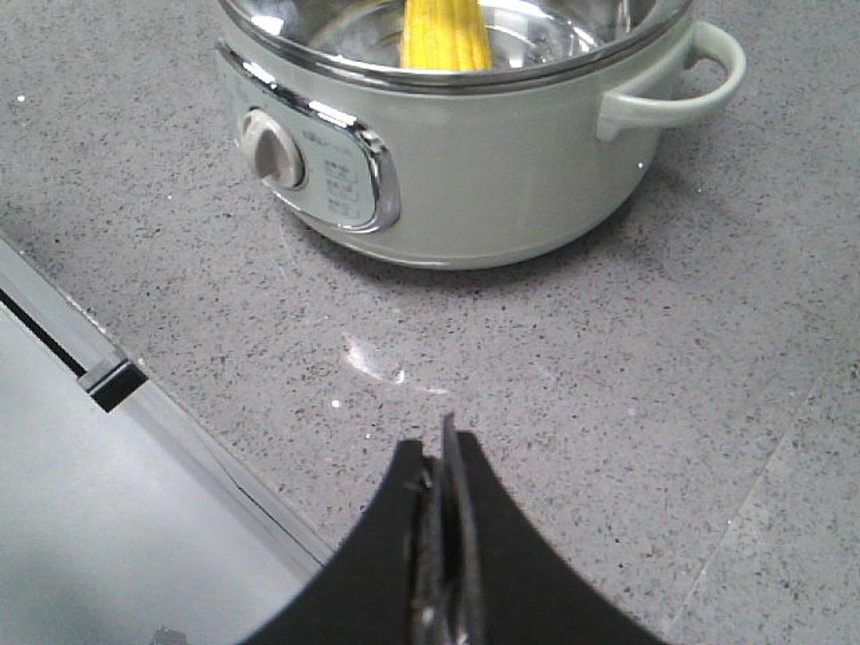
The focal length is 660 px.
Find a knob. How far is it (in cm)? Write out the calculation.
Position in the image: (273, 155)
Endpoints: (249, 111), (290, 188)
Span in the image = √((290 - 249)² + (188 - 111)²) = 87 px
Actual span ≈ 3.9 cm
Depth = focal length · actual span / span in the image = 660 · 3.9 / 87 = 29.6 cm
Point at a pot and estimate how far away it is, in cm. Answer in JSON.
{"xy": [413, 167], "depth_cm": 29.1}
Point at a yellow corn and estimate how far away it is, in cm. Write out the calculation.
Position in the image: (446, 36)
Endpoints: (403, 35), (487, 35)
Span in the image = 487 - 403 = 84 px
Actual span ≈ 4.5 cm
Depth = focal length · actual span / span in the image = 660 · 4.5 / 84 = 35.4 cm
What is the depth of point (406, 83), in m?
0.262
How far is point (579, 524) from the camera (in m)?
0.297
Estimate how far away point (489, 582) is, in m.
0.071
